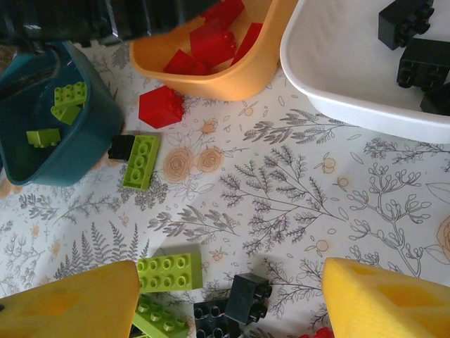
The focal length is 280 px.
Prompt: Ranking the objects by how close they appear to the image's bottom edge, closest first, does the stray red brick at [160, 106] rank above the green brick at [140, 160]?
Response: no

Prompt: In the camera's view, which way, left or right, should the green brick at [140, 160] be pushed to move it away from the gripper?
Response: left

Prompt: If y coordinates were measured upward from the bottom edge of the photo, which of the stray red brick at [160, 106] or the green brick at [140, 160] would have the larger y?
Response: the stray red brick

